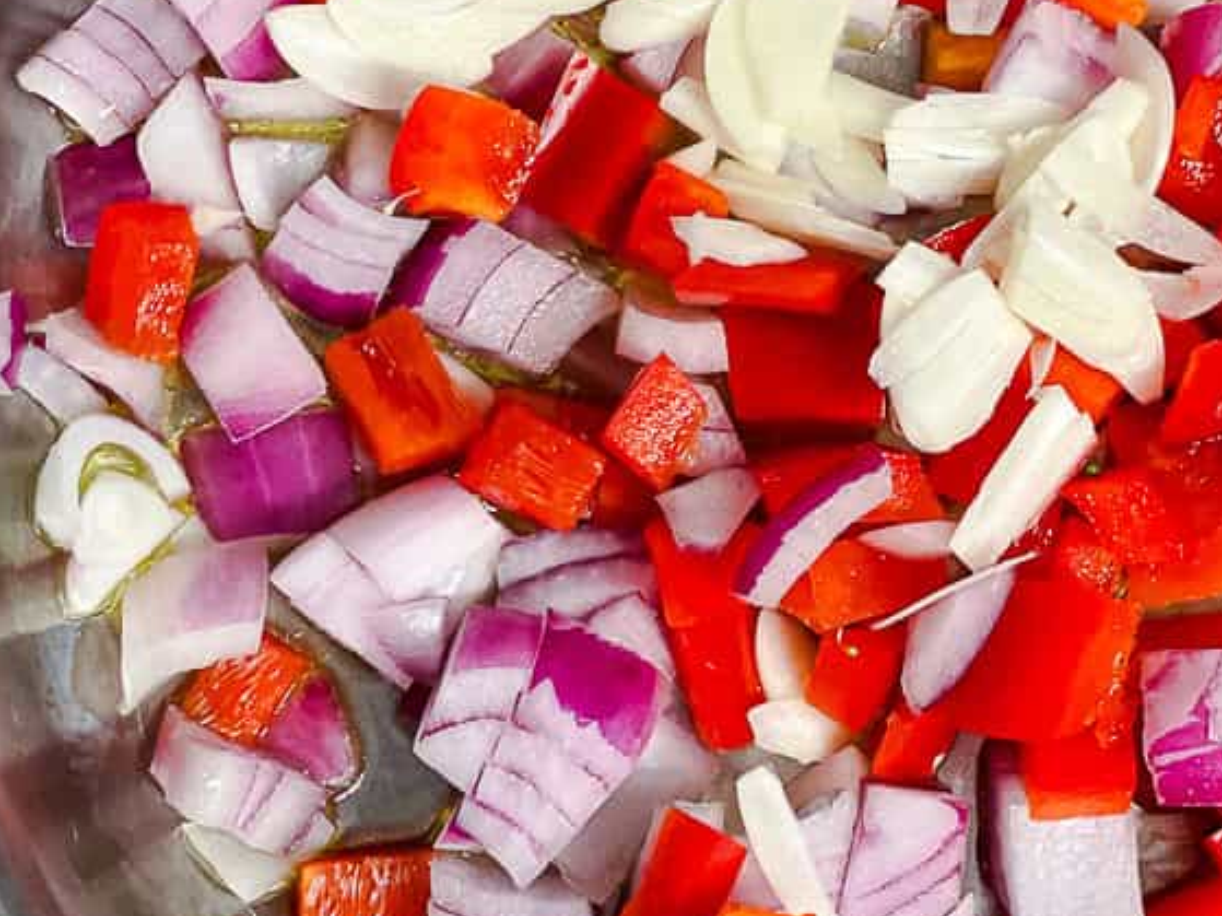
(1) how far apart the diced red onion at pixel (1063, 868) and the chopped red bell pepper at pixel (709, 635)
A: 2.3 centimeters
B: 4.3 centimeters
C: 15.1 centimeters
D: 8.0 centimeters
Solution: B
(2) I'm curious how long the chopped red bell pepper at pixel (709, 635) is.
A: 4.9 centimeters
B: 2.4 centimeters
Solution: B
